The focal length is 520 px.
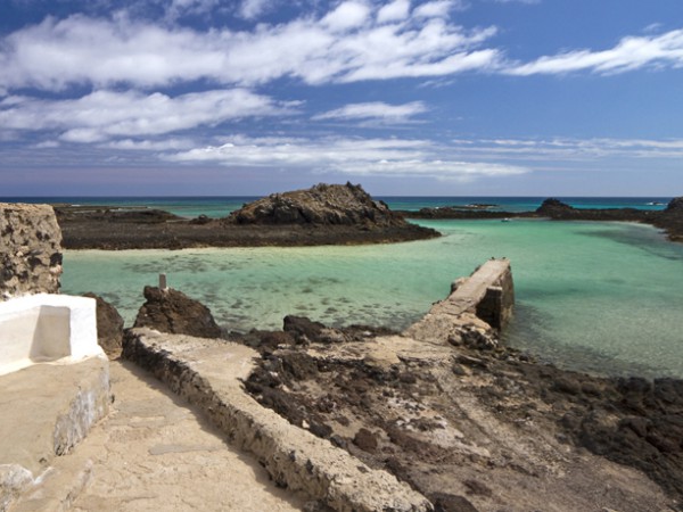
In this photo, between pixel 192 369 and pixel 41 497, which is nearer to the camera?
pixel 41 497

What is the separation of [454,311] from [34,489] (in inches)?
348

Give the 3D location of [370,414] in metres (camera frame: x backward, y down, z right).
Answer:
(-5.71, 1.71, 0.29)

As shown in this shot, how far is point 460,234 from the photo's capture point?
120 feet

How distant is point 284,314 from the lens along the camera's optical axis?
11.6 meters

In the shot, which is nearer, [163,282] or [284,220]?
[163,282]

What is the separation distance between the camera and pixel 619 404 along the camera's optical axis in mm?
6773

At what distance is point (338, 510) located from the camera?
10.5ft

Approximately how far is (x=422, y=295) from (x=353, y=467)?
11129mm

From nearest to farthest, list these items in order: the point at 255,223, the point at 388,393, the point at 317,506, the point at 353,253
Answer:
the point at 317,506, the point at 388,393, the point at 353,253, the point at 255,223

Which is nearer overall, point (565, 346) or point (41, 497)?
point (41, 497)

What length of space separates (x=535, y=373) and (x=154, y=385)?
16.6 ft

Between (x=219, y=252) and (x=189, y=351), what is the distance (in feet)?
58.4

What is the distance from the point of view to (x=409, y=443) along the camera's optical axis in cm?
506

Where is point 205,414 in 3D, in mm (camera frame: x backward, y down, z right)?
(-4615, 1440, -1240)

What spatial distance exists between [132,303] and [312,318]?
4612 millimetres

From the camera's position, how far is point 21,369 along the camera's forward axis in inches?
161

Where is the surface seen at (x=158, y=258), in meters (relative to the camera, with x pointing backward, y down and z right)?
(-20.44, 0.12, -7.43)

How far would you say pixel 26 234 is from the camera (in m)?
4.58

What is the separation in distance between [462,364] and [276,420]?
3910 mm

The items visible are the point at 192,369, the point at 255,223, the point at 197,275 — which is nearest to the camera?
the point at 192,369

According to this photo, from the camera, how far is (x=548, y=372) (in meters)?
7.60

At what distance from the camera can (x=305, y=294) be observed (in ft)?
46.0
